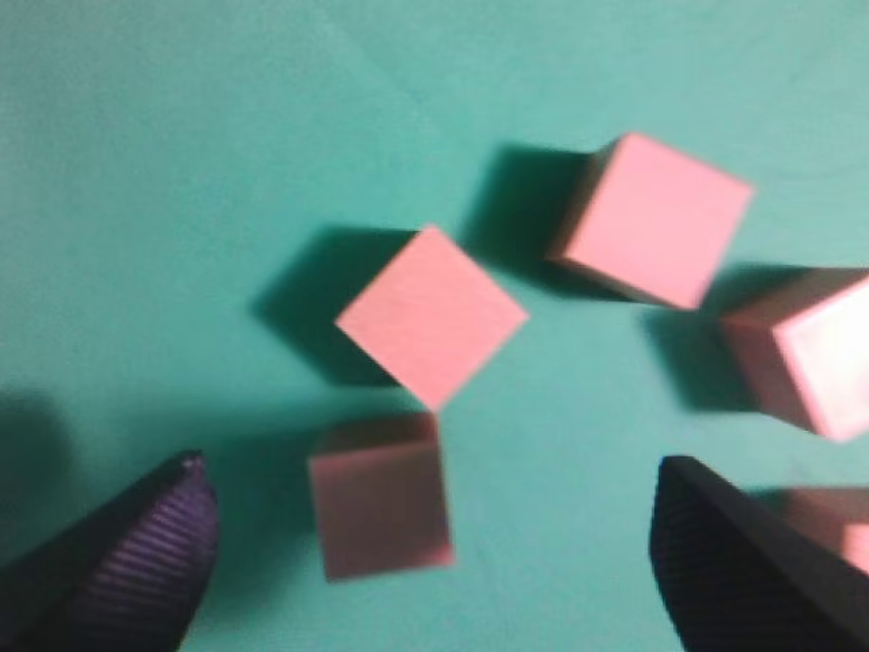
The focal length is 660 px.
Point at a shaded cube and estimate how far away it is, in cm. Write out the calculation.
Pixel: (382, 512)
Opposite edges: (369, 421), (391, 571)
Size in the image = √((391 - 369)² + (571 - 421)²) = 152 px
Actual size ≈ 3.6 cm
Depth = focal length · actual size / size in the image = 660 · 3.6 / 152 = 15.6 cm
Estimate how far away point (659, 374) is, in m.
0.176
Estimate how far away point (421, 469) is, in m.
0.147
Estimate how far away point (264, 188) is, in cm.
17.0
